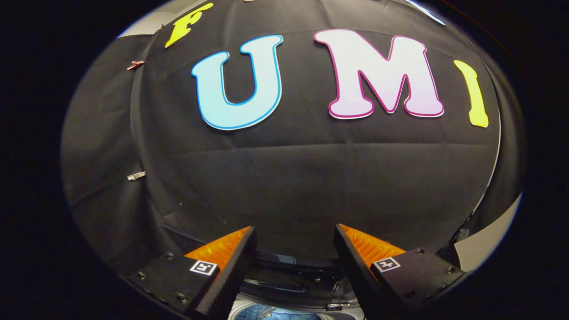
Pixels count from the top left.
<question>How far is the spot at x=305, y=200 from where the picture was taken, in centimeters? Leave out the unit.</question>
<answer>45.3</answer>
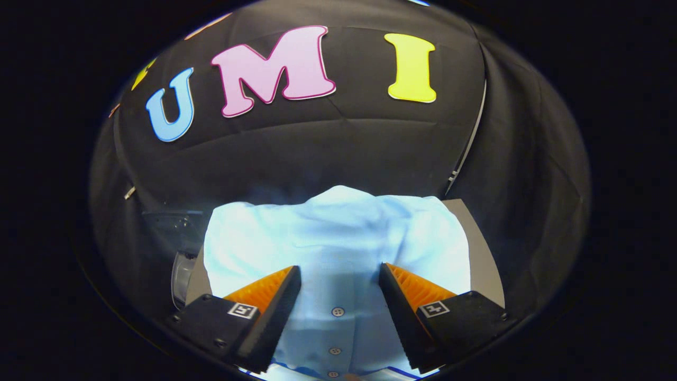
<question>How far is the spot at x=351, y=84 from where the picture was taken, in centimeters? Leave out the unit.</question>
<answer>36.7</answer>
